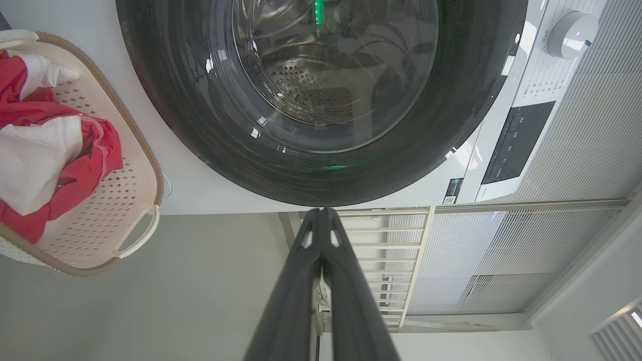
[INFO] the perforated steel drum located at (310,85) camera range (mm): 401
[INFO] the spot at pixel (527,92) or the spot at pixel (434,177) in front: spot at pixel (527,92)
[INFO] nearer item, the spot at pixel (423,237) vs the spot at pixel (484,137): spot at pixel (484,137)
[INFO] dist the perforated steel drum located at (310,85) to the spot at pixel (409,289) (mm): 2053
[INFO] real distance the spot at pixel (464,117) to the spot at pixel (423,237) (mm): 1476
